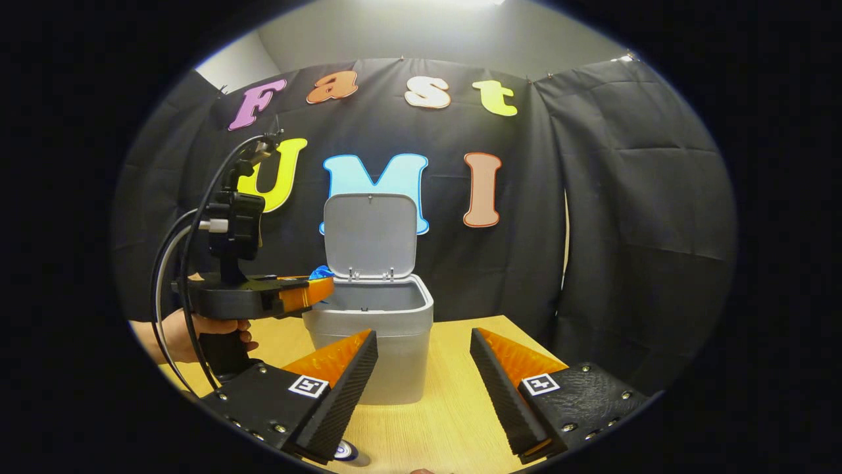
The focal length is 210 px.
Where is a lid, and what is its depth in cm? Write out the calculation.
Position in the image: (370, 218)
Opposite edges: (324, 236), (416, 236)
Apparent size = 416 - 324 = 92 px
True size ≈ 19.3 cm
Depth = focal length × true size / apparent size = 210 × 19.3 / 92 = 44.1 cm
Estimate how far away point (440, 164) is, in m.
0.641
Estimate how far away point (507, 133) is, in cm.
66.6
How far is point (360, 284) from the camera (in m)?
0.436
